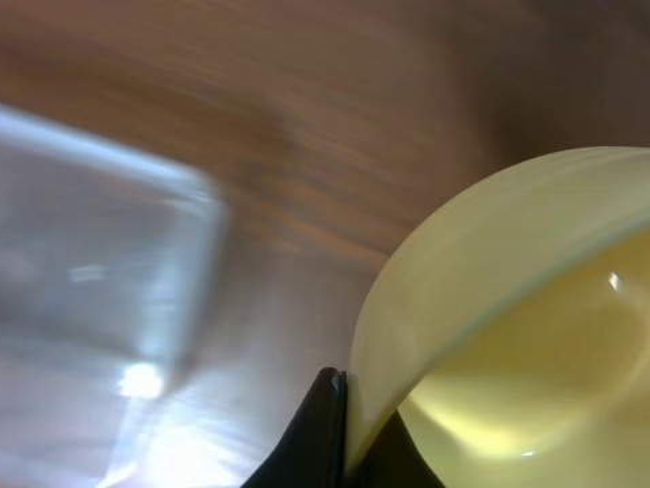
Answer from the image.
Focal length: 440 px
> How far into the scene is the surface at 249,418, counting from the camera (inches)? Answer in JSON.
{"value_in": 13.5}
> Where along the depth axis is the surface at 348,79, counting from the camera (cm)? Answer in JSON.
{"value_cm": 33.7}
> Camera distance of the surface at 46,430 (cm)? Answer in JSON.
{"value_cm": 34.2}
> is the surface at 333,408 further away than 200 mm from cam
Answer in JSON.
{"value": false}
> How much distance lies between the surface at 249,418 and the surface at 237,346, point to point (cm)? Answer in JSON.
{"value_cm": 5.7}
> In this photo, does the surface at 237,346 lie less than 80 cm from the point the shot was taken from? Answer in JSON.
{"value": true}
